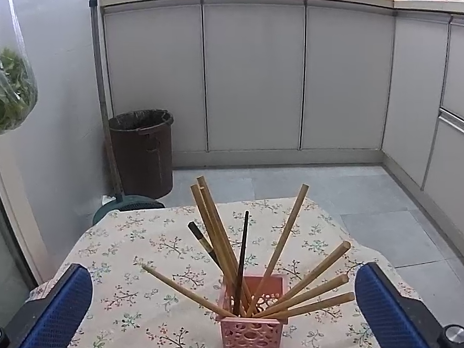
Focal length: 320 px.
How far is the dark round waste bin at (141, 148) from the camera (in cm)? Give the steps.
Actual span ≈ 22.1 cm
Opposite edges: (113, 154), (171, 154)
Span in pixels = 171 - 113 = 58 px
Distance = focal length · actual span / span in pixels = 320 · 22.1 / 58 = 121.9 cm
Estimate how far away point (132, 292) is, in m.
0.483
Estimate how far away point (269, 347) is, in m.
0.344
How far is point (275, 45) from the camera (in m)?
1.204
